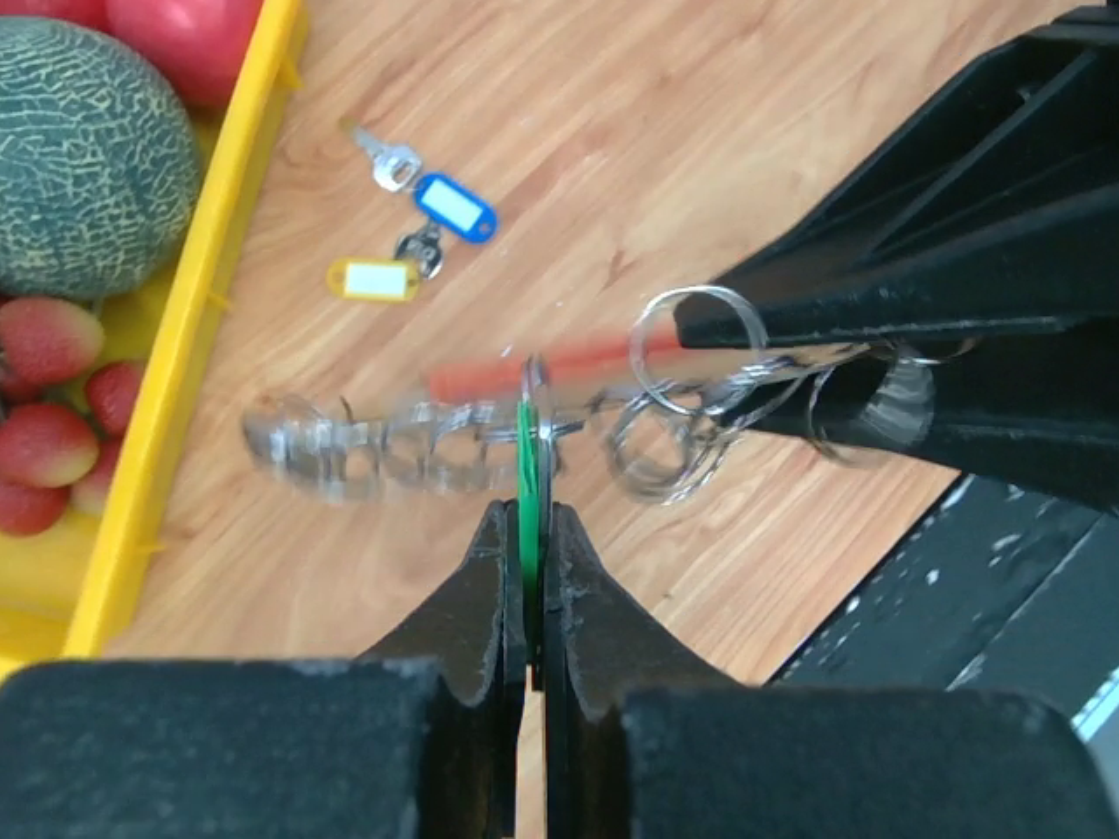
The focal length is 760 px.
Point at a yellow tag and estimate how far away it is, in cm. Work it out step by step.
Location: (373, 278)
Opposite edges: (327, 278), (420, 282)
Apparent span = √((420 - 327)² + (282 - 278)²) = 93 px
Real span ≈ 4.9 cm
Depth = focal length × real span / apparent span = 760 × 4.9 / 93 = 40.0 cm
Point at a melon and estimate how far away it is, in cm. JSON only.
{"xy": [32, 158], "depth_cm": 28.3}
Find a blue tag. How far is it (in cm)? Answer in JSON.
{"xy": [455, 205], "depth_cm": 39.8}
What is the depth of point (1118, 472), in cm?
11.1
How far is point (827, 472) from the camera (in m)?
0.390
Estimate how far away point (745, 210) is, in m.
0.407
